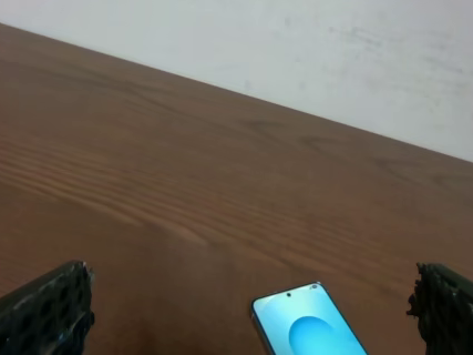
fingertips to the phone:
19.8 cm
